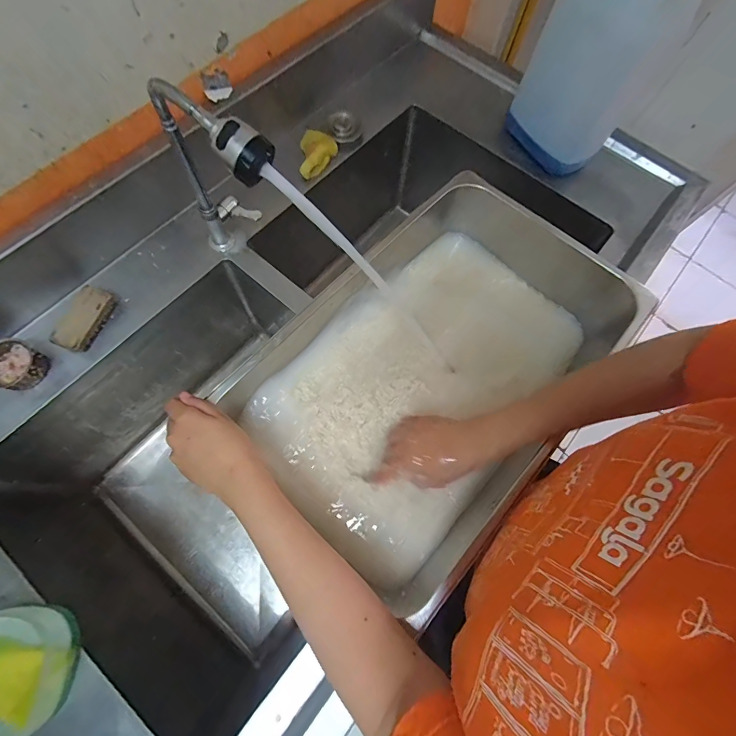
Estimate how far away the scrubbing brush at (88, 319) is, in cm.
56.8
